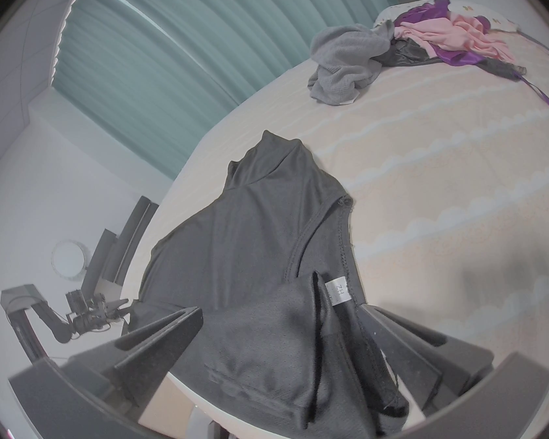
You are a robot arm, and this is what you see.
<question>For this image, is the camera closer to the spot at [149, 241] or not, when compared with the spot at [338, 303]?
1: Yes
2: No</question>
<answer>2</answer>
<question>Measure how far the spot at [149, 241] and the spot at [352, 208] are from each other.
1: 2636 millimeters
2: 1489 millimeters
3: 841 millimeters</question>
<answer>3</answer>
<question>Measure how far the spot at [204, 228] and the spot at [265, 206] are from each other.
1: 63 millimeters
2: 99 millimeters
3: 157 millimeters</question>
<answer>3</answer>
